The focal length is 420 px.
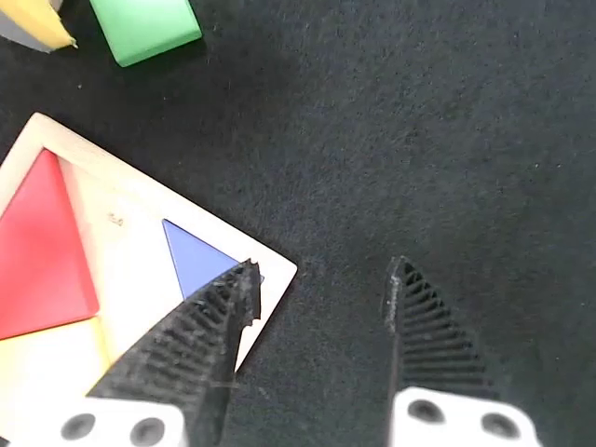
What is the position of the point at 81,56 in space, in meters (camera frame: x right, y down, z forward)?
(-0.086, -0.065, 0.173)

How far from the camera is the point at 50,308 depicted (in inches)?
6.63

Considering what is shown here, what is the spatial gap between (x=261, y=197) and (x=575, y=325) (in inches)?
6.22

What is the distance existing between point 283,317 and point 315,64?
0.110 metres

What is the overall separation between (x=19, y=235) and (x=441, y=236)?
0.176 meters

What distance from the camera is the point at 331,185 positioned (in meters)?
0.184

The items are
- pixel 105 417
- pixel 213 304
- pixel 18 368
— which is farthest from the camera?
pixel 18 368

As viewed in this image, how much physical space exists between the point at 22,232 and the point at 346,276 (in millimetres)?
133

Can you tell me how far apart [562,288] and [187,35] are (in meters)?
0.199

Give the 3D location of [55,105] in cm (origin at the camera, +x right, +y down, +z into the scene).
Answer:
(-9.6, -4.5, 17.2)

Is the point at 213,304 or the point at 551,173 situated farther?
the point at 551,173

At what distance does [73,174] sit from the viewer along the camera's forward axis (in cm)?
17.1

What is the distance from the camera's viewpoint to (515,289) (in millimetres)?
194

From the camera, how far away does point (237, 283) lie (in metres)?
0.119

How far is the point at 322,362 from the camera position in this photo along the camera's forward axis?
187 millimetres

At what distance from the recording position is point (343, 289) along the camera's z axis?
18.6 cm

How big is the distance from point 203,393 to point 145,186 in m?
0.109

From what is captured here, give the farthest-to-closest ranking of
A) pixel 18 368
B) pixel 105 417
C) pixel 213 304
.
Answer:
1. pixel 18 368
2. pixel 213 304
3. pixel 105 417

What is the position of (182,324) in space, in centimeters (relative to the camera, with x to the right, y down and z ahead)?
(-2.6, 2.5, 10.0)

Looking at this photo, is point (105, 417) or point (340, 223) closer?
point (105, 417)

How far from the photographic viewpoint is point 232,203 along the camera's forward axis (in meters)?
0.180

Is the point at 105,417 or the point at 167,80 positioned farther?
the point at 167,80

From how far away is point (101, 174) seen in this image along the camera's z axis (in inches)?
6.74
